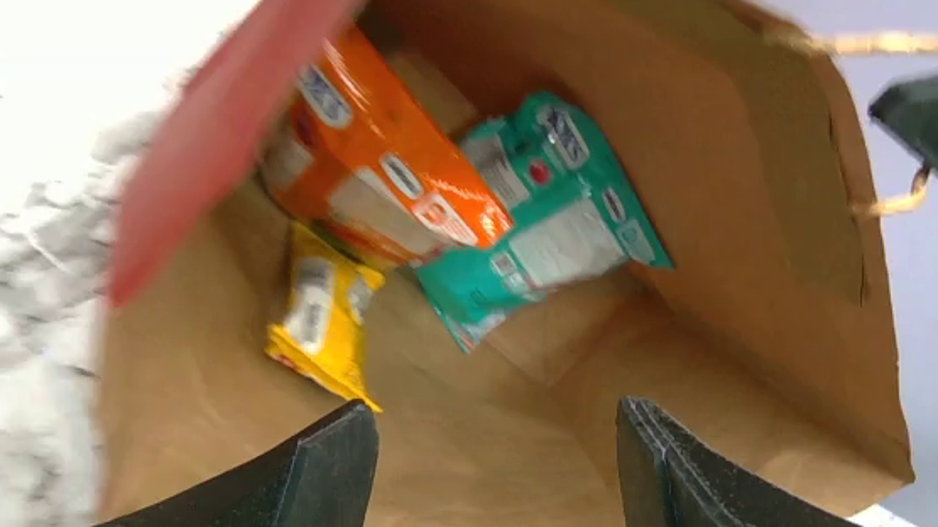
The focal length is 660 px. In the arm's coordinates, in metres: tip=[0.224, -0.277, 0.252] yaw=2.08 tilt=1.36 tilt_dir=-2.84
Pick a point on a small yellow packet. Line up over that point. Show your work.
Small yellow packet: at (327, 313)
Spot straight below the gripper: (152, 517)
Error right in the picture ≈ 0.045 m
Error up in the picture ≈ 0.100 m
Picture right, in the arm's axes = (cos(yaw), sin(yaw)) = (cos(2.08), sin(2.08)) = (-0.487, 0.873)
Picture up, in the arm's axes = (-sin(yaw), cos(yaw)) = (-0.873, -0.487)
Move = error right * picture right + error up * picture up = 0.045 * (-0.487, 0.873) + 0.100 * (-0.873, -0.487) = (-0.109, -0.009) m
Goal = tip + move = (0.224, -0.277) + (-0.109, -0.009) = (0.115, -0.286) m
Distance to move = sqrt((-0.109)^2 + (-0.009)^2) = 0.109 m
Already lined up (within 0.02 m)? 0.109 >= 0.02, so no
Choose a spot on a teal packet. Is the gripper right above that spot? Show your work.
Teal packet: at (536, 230)
Spot straight below the gripper: (152, 517)
Error right in the picture ≈ 0.149 m
Error up in the picture ≈ 0.171 m
Picture right, in the arm's axes = (cos(yaw), sin(yaw)) = (cos(2.08), sin(2.08)) = (-0.487, 0.873)
Picture up, in the arm's axes = (-sin(yaw), cos(yaw)) = (-0.873, -0.487)
Move = error right * picture right + error up * picture up = 0.149 * (-0.487, 0.873) + 0.171 * (-0.873, -0.487) = (-0.222, 0.047) m
Goal = tip + move = (0.224, -0.277) + (-0.222, 0.047) = (0.002, -0.230) m
Distance to move = sqrt((-0.222)^2 + 0.047^2) = 0.227 m
Lined up (within 0.02 m)? 0.227 >= 0.02, so no
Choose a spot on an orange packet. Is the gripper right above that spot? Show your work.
Orange packet: at (377, 159)
Spot straight below the gripper: (152, 517)
Error right in the picture ≈ 0.027 m
Error up in the picture ≈ 0.147 m
Picture right, in the arm's axes = (cos(yaw), sin(yaw)) = (cos(2.08), sin(2.08)) = (-0.487, 0.873)
Picture up, in the arm's axes = (-sin(yaw), cos(yaw)) = (-0.873, -0.487)
Move = error right * picture right + error up * picture up = 0.027 * (-0.487, 0.873) + 0.147 * (-0.873, -0.487) = (-0.141, -0.048) m
Goal = tip + move = (0.224, -0.277) + (-0.141, -0.048) = (0.083, -0.325) m
Distance to move = sqrt((-0.141)^2 + (-0.048)^2) = 0.149 m
Lined up (within 0.02 m)? 0.149 >= 0.02, so no
